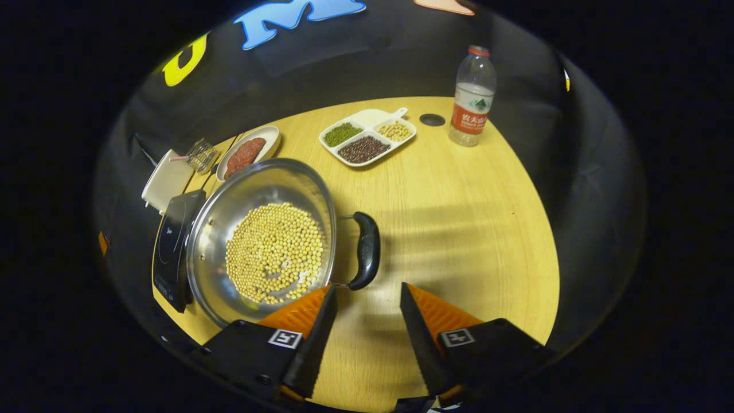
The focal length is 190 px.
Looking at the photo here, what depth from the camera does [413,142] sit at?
317 millimetres

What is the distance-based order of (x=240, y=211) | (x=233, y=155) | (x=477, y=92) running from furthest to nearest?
(x=233, y=155) → (x=240, y=211) → (x=477, y=92)

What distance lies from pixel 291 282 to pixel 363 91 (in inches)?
21.51

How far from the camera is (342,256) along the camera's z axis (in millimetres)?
230

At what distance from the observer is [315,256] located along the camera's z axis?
9.17 inches

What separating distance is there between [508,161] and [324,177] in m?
0.345

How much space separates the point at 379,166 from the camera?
0.298 metres

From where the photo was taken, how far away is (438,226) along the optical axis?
0.225 metres

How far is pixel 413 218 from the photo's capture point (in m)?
0.238

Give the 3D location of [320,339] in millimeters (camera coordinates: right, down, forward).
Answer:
(-27, 81, 76)

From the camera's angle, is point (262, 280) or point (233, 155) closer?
point (262, 280)

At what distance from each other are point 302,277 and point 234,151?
0.474m

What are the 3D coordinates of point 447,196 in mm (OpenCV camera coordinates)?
(114, -24, 246)

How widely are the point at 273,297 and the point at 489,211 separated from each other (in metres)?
0.336

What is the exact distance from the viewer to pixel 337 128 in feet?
1.201

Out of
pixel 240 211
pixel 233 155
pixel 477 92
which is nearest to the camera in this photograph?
pixel 477 92

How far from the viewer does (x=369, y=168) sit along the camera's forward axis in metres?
0.299

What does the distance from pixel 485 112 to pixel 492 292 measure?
29.8cm

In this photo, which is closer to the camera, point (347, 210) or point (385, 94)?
point (347, 210)

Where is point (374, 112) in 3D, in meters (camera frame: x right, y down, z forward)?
(0.015, -0.264, 0.378)

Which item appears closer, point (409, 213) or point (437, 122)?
point (409, 213)

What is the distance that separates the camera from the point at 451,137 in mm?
299

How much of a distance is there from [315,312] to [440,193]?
22.9 centimetres
